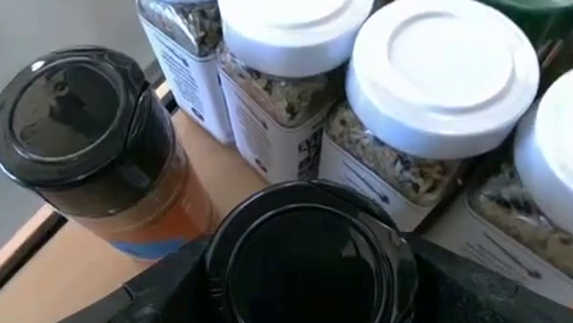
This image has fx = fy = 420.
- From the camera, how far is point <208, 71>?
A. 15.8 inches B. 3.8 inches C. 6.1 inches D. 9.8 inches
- C. 6.1 inches
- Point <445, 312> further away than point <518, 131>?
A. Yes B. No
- B. No
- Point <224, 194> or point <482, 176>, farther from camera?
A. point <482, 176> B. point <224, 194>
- B. point <224, 194>
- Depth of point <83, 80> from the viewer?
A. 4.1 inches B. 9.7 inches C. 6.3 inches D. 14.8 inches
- A. 4.1 inches
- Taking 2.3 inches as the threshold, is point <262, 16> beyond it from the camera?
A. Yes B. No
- A. Yes
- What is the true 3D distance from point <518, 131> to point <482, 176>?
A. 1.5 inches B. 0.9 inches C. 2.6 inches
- B. 0.9 inches
